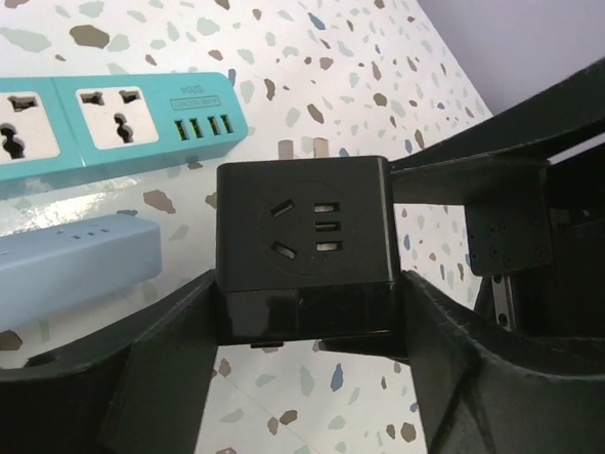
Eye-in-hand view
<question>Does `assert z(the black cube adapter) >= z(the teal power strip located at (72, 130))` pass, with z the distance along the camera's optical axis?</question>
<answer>No</answer>
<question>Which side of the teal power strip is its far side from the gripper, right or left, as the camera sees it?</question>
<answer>Left</answer>
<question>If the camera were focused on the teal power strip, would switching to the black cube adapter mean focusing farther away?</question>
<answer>No</answer>
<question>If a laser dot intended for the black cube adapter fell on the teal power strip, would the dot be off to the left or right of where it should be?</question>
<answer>Left</answer>
